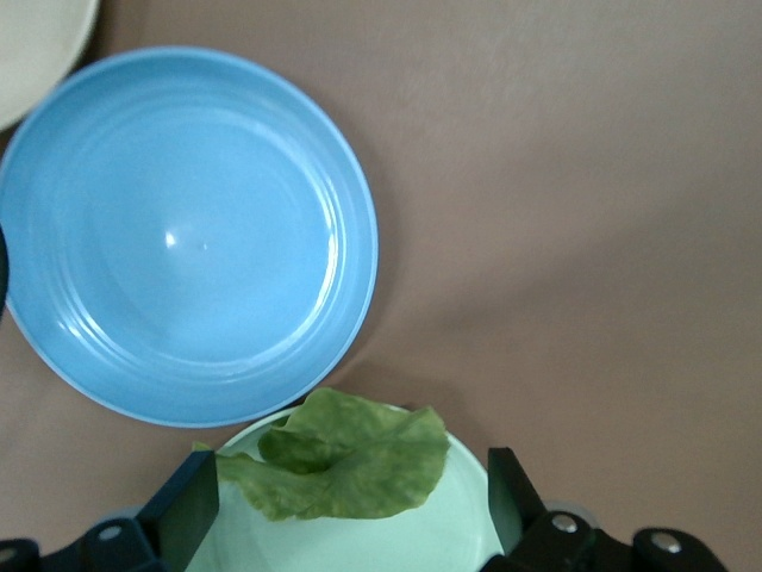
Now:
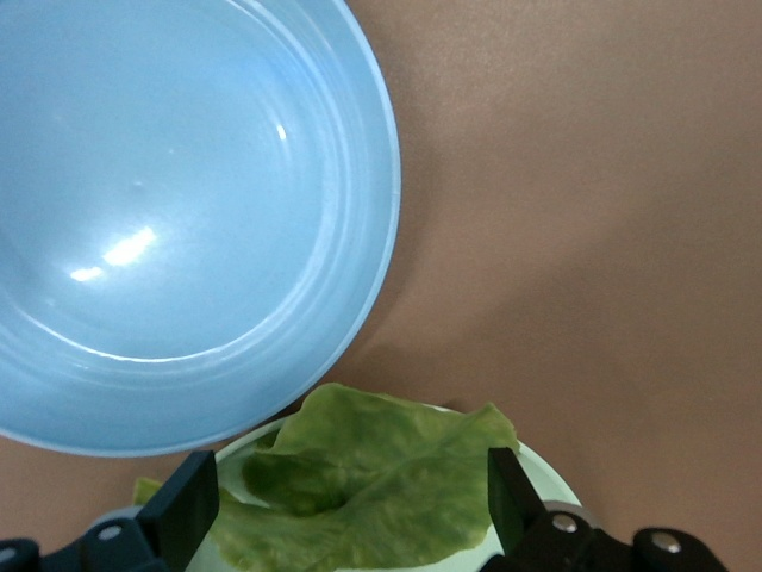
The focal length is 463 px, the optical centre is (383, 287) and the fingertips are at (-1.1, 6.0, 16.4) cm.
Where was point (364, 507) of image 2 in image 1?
[342, 472]
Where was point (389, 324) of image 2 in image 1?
[368, 348]
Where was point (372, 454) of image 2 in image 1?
[349, 436]
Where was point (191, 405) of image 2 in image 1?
[227, 396]
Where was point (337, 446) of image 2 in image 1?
[326, 429]
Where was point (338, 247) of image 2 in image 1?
[335, 293]
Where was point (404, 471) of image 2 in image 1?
[370, 449]
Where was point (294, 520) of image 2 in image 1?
[294, 475]
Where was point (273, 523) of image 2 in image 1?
[280, 477]
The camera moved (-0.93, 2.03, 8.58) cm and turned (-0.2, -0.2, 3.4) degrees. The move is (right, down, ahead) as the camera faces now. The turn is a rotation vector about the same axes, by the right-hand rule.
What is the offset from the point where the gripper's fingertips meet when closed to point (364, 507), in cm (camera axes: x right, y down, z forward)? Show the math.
In image 1: (342, 472)
Lens distortion: small
Without the rotation = (342, 472) rotated by (0.2, 0.2, -3.4) degrees = (355, 472)
Shift in y = 472 - 507 = -35 px
Pixels from centre = 472 - 287 = 185 px
Depth = (focal length × move down - pixels from centre × move ahead) / shift = (463 × 2.03 - 185 × 8.58) / (-35) = (939.89 - 1587.3) / (-35) = -647.41 / (-35) = 18.5 cm
Right of the camera = (x - centre x) × depth / focal length = (364 - 383) × 18.5 / 463 = -0.8 cm
Down from the camera = (y - centre y) × depth / focal length = (507 - 287) × 18.5 / 463 = 8.8 cm
From the fingertips = (right, down, depth) - fingertips = (-0.8, 8.8, 18.5) - (-1.1, 6.0, 16.4) = (0.3, 2.8, 2.1) cm
Would the fingertips close on that exact spot? no
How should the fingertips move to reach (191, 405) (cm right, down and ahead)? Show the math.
In image 1: (227, 396)
Lens distortion: small
Without the rotation = (227, 396) rotated by (0.2, 0.2, -3.4) degrees = (236, 403)
Shift in x = 236 - 191 = 45 px
Pixels from centre = 236 - 383 = -147 px
Depth = (focal length × move right - pixels from centre × move ahead) / shift = (463 × (-0.93) - (-147) × 8.58) / 45 = (-430.59 - (-1261.26)) / 45 = 830.67 / 45 = 18.5 cm
Right of the camera = (x - centre x) × depth / focal length = (191 - 383) × 18.5 / 463 = -7.7 cm
Down from the camera = (y - centre y) × depth / focal length = (405 - 287) × 18.5 / 463 = 4.7 cm
From the fingertips = (right, down, depth) - fingertips = (-7.7, 4.7, 18.5) - (-1.1, 6.0, 16.4) = (-6.6, -1.3, 2.1) cm
Would the fingertips close on that exact spot? no
